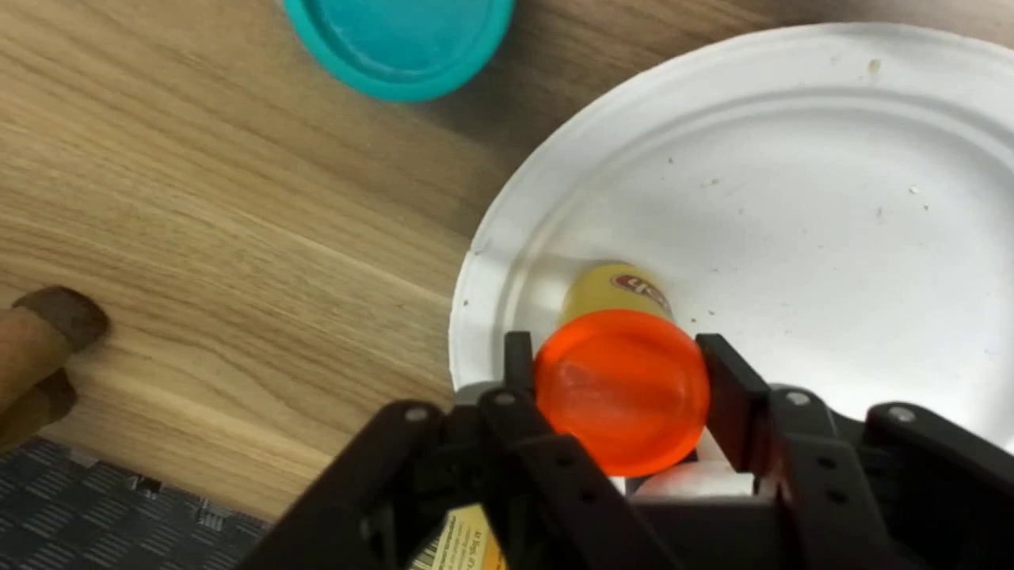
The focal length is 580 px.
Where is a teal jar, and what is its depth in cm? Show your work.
Position in the image: (399, 39)
Edge pixels: (308, 51), (495, 51)
Size in pixels = 495 - 308 = 187 px
Real size ≈ 4.2 cm
Depth = focal length · real size / size in pixels = 580 · 4.2 / 187 = 13.0 cm
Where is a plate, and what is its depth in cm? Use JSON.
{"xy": [832, 261], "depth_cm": 19.3}
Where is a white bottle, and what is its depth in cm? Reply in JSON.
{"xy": [701, 481], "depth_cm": 16.4}
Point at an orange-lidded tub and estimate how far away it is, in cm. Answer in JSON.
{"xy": [621, 388], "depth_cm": 16.3}
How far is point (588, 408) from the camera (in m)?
0.165
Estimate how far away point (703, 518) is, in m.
0.092
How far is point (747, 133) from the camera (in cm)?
17.3
